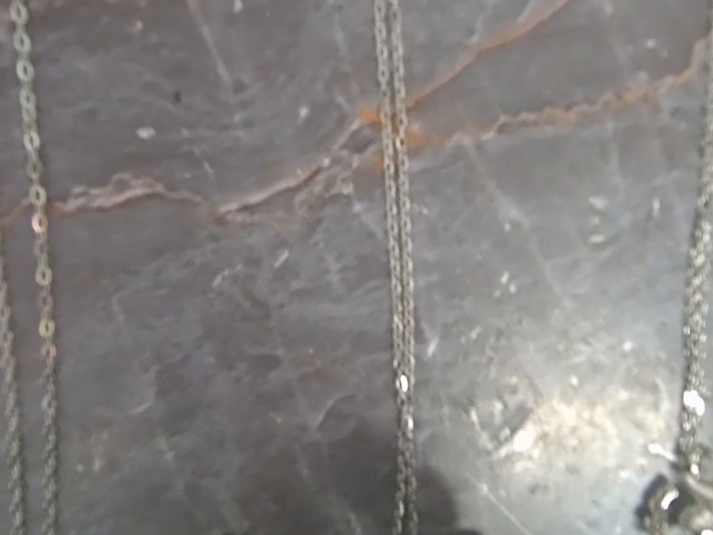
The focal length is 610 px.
[INFO] pixel (323, 432) z-depth (mm): 97
[INFO] pixel (542, 527) observed depth (mm): 102
[INFO] range to pixel (584, 93) (mm): 91
[INFO] pixel (509, 460) distance from viewpoint (mm): 100
[INFO] pixel (497, 242) camera distance (mm): 94
[INFO] pixel (584, 93) distance from pixel (542, 527) (mm): 65
[INFO] camera-to-pixel (404, 190) distance (mm): 91
[INFO] spatial distance pixel (426, 518) to pixel (509, 460) (mm): 16
